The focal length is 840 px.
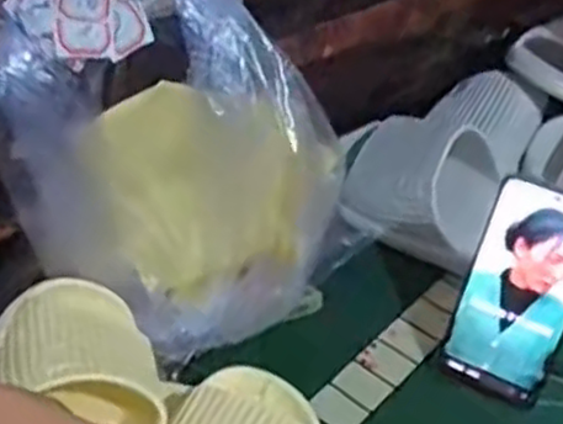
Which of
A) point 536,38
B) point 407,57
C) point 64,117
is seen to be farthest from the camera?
point 536,38

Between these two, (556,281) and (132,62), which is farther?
(556,281)

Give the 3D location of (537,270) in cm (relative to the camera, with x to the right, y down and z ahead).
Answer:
(17.5, 4.0, 58.9)

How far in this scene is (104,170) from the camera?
1.770 feet

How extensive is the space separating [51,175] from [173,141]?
0.084 metres

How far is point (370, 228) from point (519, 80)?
0.781 ft

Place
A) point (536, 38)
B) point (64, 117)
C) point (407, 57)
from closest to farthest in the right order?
point (64, 117), point (407, 57), point (536, 38)

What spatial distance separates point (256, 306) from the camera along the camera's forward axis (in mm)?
591

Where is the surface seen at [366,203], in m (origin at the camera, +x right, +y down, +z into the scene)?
(0.073, -0.007, 0.730)

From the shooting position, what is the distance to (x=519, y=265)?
594 millimetres

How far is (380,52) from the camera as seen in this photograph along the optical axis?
2.287ft

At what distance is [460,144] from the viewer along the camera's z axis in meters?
0.728

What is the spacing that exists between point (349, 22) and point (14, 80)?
11.20 inches

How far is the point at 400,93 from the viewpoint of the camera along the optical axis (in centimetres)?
76.8

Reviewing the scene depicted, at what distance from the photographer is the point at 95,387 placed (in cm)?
51.8

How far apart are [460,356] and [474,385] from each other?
23 mm

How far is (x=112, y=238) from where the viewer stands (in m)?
0.571

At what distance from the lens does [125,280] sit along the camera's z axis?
1.915 feet

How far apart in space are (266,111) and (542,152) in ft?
1.227

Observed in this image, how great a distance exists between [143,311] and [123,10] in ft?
0.664

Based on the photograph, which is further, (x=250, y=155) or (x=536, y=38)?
(x=536, y=38)

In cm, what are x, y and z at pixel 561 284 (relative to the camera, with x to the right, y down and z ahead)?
(18.9, 4.9, 58.5)

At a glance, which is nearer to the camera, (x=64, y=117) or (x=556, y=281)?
(x=64, y=117)
